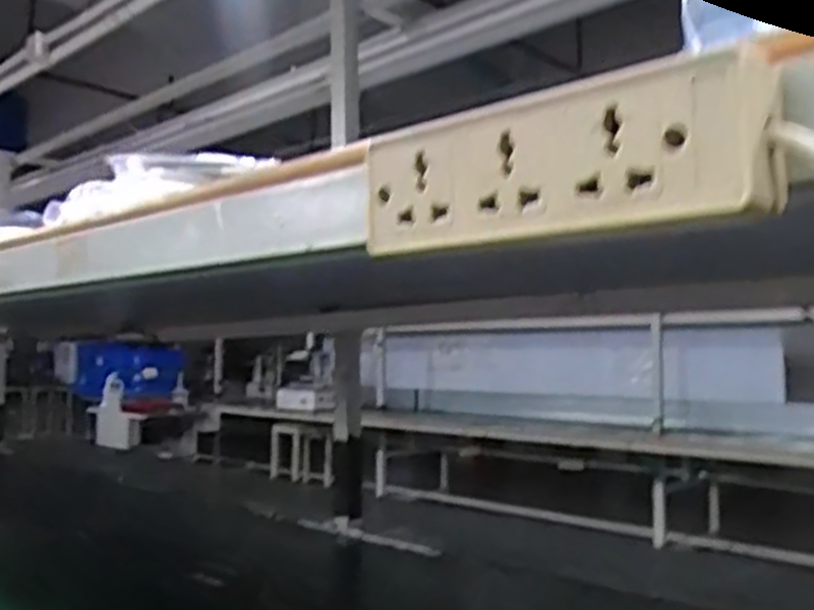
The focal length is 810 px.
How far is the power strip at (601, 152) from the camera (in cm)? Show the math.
Edge pixels: (366, 163), (780, 115)
Physical span ≈ 15.8 cm
Span in the image = √((780 - 366)² + (163 - 115)²) = 417 px
Depth = focal length · physical span / span in the image = 810 · 15.8 / 417 = 30.7 cm
